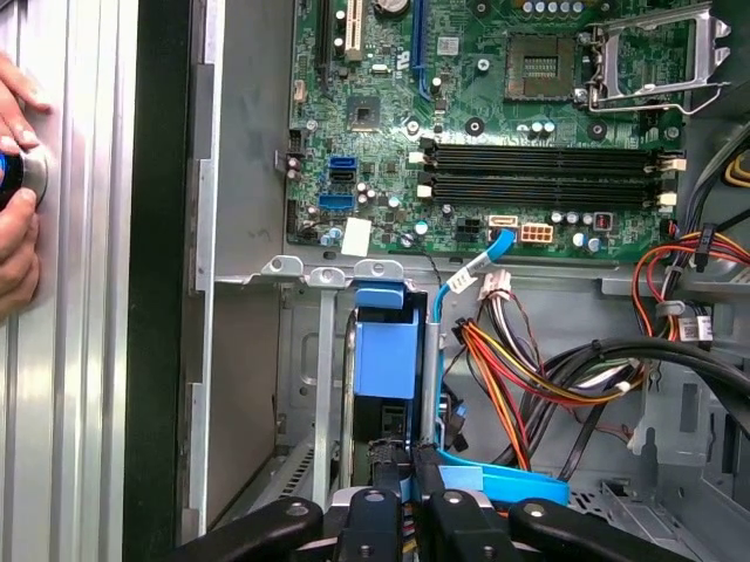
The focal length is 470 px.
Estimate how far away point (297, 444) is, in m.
0.327
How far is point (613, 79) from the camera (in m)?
0.281
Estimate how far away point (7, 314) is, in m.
0.350
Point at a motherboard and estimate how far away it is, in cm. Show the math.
Position in the image: (447, 123)
Edges: (291, 119), (682, 132)
Span in the image = √((682 - 291)² + (132 - 119)²) = 391 px
Real span ≈ 24.7 cm
Distance = focal length × real span / span in the image = 470 × 24.7 / 391 = 29.7 cm
